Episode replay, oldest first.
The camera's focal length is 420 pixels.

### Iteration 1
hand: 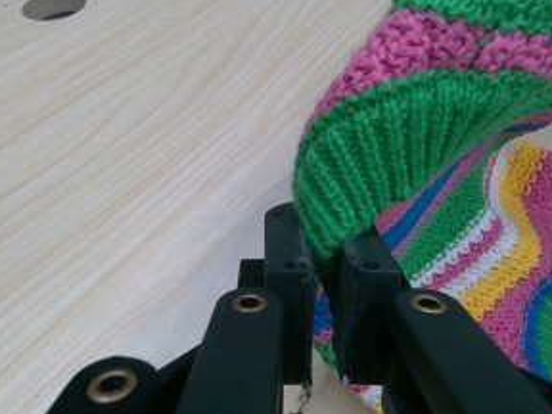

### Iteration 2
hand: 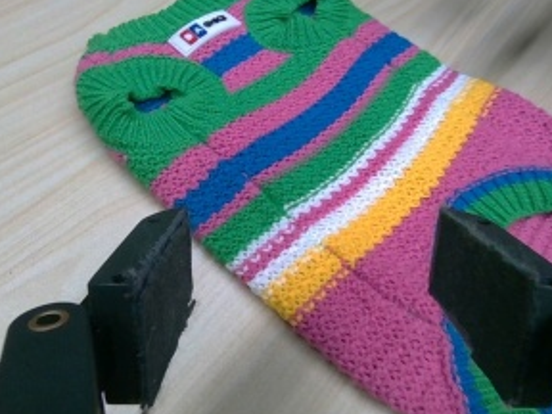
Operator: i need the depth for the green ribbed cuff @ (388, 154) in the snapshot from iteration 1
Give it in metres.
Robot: 0.090
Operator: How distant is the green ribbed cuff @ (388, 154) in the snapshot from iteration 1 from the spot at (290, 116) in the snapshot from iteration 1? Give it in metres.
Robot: 0.172
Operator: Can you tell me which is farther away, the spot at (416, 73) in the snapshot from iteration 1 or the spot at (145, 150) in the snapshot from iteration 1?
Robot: spot at (145, 150) in the snapshot from iteration 1
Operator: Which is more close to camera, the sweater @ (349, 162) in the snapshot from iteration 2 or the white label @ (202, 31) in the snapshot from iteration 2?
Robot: sweater
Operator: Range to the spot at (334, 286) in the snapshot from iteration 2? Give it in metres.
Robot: 0.151
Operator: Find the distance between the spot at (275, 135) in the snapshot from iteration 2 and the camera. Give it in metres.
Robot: 0.185
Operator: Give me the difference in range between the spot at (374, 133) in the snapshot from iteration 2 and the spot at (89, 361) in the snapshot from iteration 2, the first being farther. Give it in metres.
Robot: 0.134
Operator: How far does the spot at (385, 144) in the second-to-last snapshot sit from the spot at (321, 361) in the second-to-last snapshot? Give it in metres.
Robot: 0.108
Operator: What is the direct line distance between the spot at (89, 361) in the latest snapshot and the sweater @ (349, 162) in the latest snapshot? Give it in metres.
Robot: 0.144
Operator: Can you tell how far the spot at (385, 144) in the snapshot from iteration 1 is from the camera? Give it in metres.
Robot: 0.089
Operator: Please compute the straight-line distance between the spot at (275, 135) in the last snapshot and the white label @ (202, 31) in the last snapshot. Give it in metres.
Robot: 0.073
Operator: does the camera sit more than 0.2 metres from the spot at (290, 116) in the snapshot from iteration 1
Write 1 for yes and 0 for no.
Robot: 1
